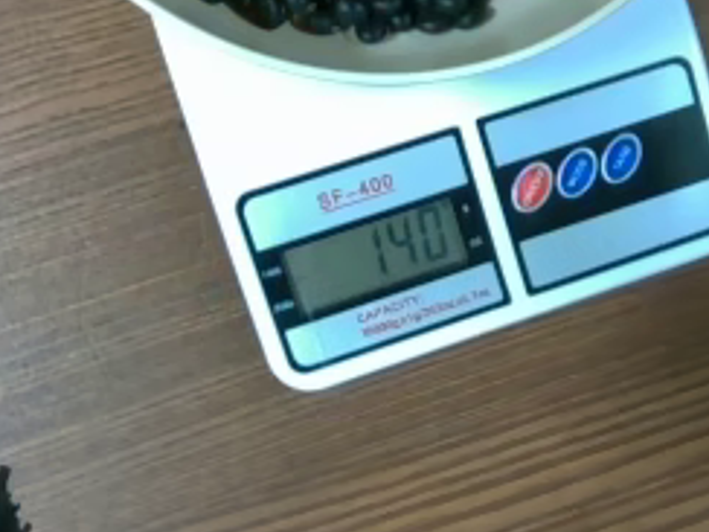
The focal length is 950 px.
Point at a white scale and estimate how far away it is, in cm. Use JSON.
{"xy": [437, 210], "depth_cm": 28.0}
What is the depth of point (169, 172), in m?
0.288
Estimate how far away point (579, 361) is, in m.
0.306
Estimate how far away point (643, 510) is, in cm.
30.9
